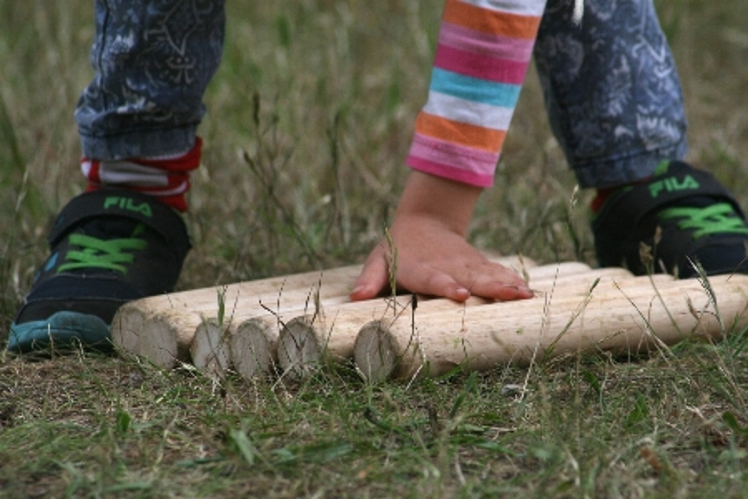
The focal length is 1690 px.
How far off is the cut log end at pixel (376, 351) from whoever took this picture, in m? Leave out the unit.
1.08
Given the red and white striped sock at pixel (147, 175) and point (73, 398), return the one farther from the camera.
red and white striped sock at pixel (147, 175)
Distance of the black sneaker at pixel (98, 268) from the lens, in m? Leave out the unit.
1.24
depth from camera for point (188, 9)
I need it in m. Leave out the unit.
1.22
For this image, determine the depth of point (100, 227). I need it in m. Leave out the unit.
1.27
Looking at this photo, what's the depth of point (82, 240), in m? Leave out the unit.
1.26
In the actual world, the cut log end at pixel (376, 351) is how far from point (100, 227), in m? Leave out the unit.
0.29
